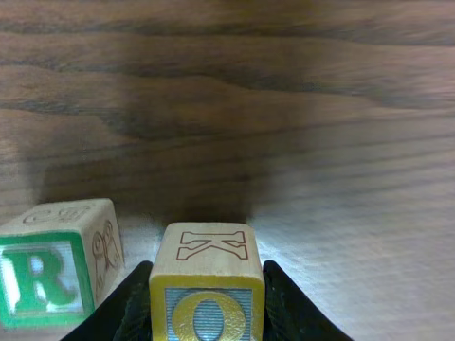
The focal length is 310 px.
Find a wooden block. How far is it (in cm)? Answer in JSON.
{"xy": [207, 284], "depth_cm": 7.8}
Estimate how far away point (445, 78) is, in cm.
10.3
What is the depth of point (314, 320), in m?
0.06
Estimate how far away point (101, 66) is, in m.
0.10
